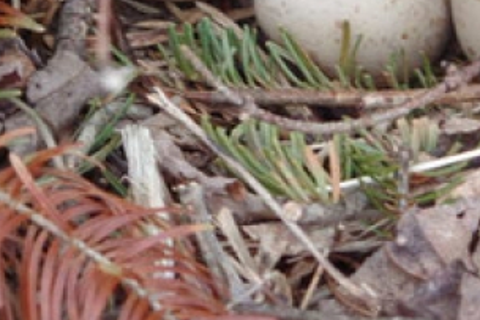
How wide is the thin branch seen at <264, 197>, so I know how far to open the claw (cm)? Reply in plain English.
The span of the thin branch seen at <264, 197> from edge to edge is 0.2 cm.

How far off is the thin branch seen at <264, 197> from whoever took this picture (cm)? Reply in plain English.
The distance between the lens and the thin branch seen at <264, 197> is 29.8 cm.

